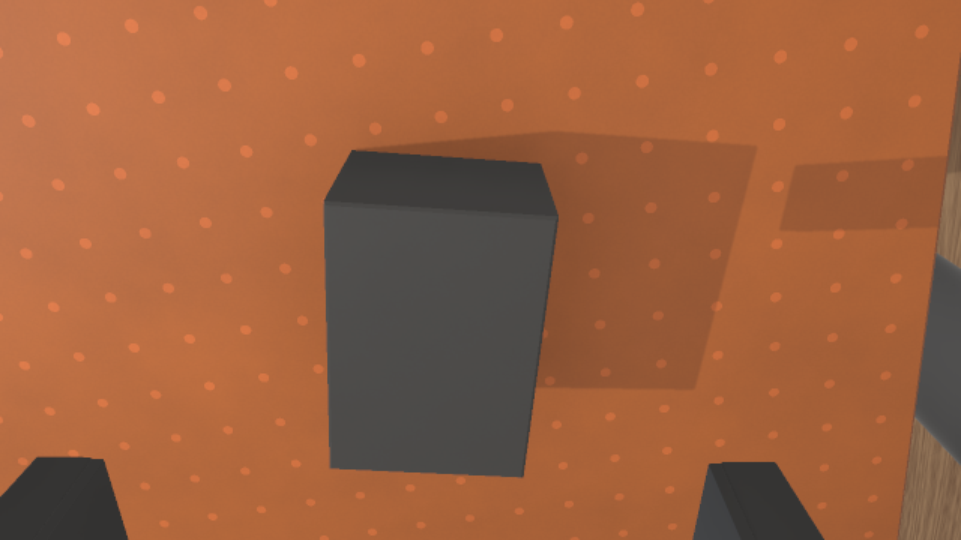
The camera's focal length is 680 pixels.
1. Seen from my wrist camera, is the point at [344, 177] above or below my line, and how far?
Up 2.4 centimetres
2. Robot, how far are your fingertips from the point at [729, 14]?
15.1 centimetres
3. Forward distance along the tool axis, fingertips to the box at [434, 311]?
6.7 centimetres
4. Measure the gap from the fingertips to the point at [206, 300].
13.7 centimetres
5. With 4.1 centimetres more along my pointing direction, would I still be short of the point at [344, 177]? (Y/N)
Y
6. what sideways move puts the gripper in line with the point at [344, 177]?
Left 2.3 centimetres
